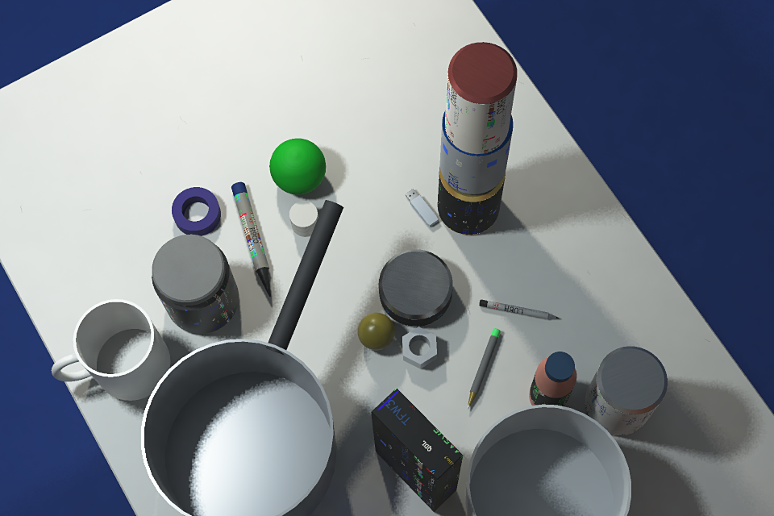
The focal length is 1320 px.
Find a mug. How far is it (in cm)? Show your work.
Location: (118, 350)
Endpoints: (75, 329), (160, 378)
Apparent size = √((160 - 75)² + (378 - 329)²) = 98 px
Physical size ≈ 11.1 cm
Distance from the camera = focal length · physical size / apparent size = 1320 · 11.1 / 98 = 149.5 cm
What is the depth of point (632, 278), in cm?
153.7
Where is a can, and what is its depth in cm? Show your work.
Location: (626, 389)
Endpoints: (598, 368), (654, 410)
Apparent size = √((654 - 598)² + (410 - 368)²) = 70 px
Physical size ≈ 7.2 cm
Distance from the camera = focal length · physical size / apparent size = 1320 · 7.2 / 70 = 135.8 cm
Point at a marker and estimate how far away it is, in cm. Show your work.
Location: (251, 233)
Endpoints: (237, 182), (270, 296)
Apparent size = √((270 - 237)² + (296 - 182)²) = 119 px
Physical size ≈ 14.6 cm
Distance from the camera = focal length · physical size / apparent size = 1320 · 14.6 / 119 = 161.9 cm
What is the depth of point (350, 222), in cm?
156.6
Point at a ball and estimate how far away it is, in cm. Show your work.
Location: (376, 331)
Endpoints: (357, 331), (394, 331)
Apparent size = 394 - 357 = 37 px
Physical size ≈ 4.2 cm
Distance from the camera = focal length · physical size / apparent size = 1320 · 4.2 / 37 = 149.8 cm
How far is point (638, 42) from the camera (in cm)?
264.2
